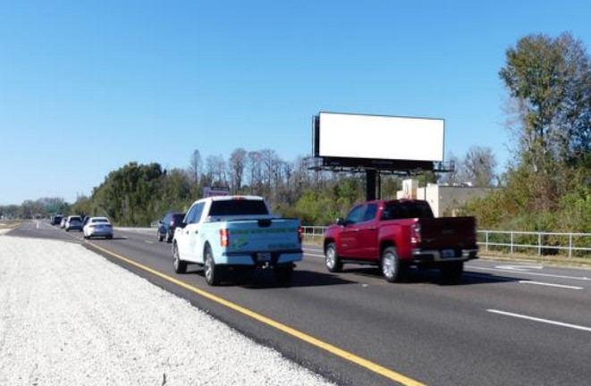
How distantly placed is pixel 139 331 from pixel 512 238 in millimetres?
21494

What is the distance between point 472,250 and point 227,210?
19.8ft

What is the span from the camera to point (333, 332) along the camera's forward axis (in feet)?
30.3

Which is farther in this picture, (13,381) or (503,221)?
(503,221)

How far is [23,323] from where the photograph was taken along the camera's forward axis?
9.97 metres

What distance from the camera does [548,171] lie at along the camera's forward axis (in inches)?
1670

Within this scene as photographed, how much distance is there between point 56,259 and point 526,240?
19192 millimetres

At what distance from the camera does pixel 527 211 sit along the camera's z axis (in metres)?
36.0

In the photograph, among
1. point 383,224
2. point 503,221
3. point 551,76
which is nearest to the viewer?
point 383,224

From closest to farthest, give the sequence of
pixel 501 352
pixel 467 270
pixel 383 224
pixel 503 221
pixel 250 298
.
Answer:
1. pixel 501 352
2. pixel 250 298
3. pixel 383 224
4. pixel 467 270
5. pixel 503 221

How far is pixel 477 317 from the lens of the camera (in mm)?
10352

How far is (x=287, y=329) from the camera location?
955 centimetres

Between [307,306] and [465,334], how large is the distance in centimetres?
358

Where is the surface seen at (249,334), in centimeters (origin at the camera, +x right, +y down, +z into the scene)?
(-65, 199, 914)

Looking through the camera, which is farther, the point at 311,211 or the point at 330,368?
the point at 311,211

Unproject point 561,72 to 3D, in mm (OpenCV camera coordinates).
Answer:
(19606, -8849, 48000)

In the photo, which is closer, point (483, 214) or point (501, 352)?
point (501, 352)

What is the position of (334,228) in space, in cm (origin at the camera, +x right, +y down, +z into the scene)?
(111, 100, 1845)

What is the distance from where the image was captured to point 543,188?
36.1 metres

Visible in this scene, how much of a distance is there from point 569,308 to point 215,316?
607 cm

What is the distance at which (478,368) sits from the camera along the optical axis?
7.11m

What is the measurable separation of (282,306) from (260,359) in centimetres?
433

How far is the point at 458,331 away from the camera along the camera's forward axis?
9.16 meters
